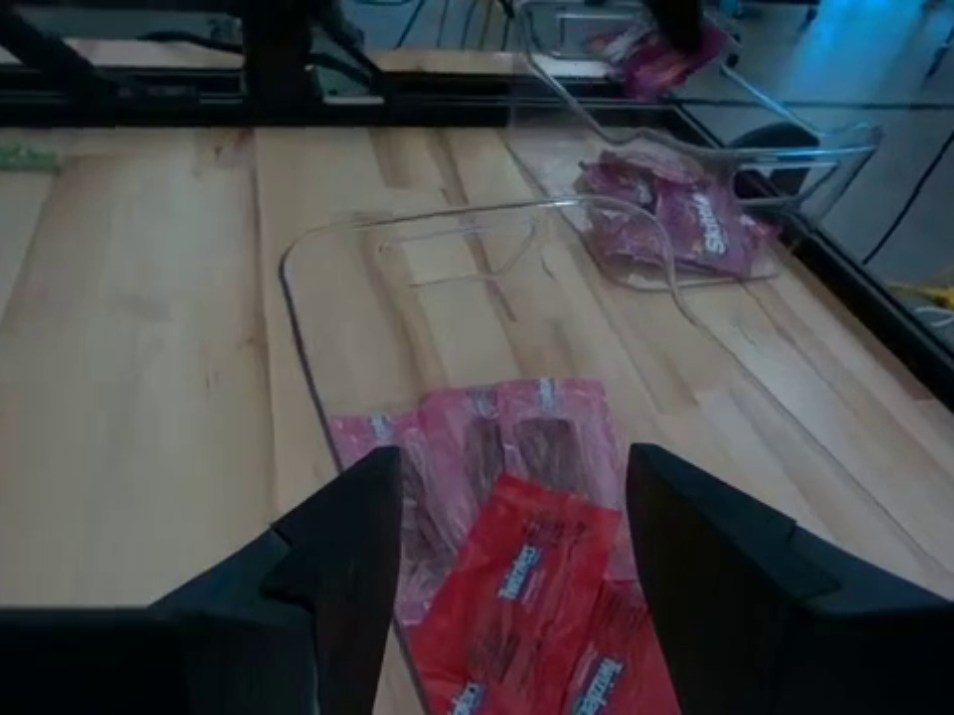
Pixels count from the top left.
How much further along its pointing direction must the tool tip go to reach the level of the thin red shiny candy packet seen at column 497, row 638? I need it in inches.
around 3.5 inches
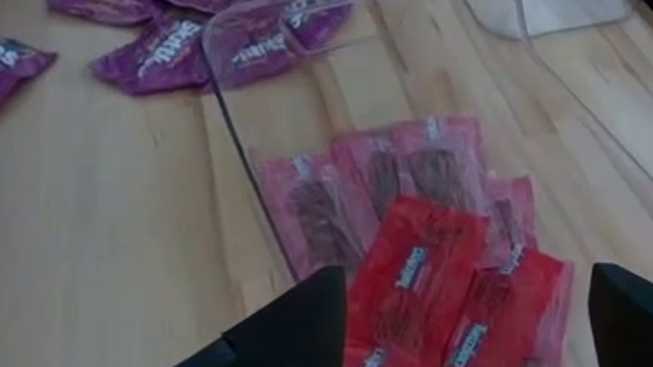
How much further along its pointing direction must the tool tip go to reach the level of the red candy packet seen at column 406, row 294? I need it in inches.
around 5.9 inches
